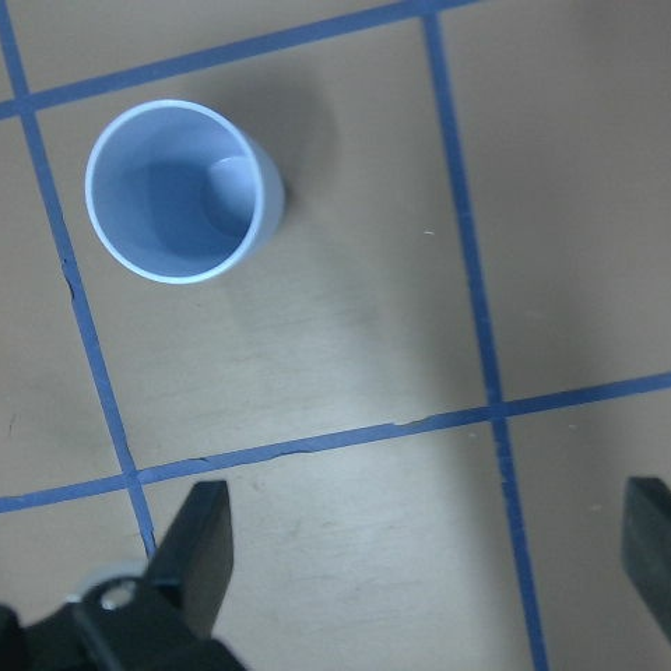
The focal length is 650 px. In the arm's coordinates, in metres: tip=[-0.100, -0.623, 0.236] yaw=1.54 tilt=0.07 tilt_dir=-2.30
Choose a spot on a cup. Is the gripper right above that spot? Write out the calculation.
Cup: pixel (182, 192)
Spot straight below the gripper: (427, 330)
Gap right in the image ≈ -0.139 m
Gap up in the image ≈ 0.085 m
Image right, in the arm's axes = (cos(yaw), sin(yaw)) = (cos(1.54), sin(1.54)) = (0.031, 1.000)
Image up, in the arm's axes = (-sin(yaw), cos(yaw)) = (-1.000, 0.031)
Move = gap right × image right + gap up × image up = -0.139 × (0.031, 1.000) + 0.085 × (-1.000, 0.031) = (-0.089, -0.136) m
Goal = tip + move = (-0.100, -0.623) + (-0.089, -0.136) = (-0.189, -0.759) m
Length of the move = √((-0.089)² + (-0.136)²) = 0.163 m
Lined up (within 0.02 m)? 0.163 ≥ 0.02, so no
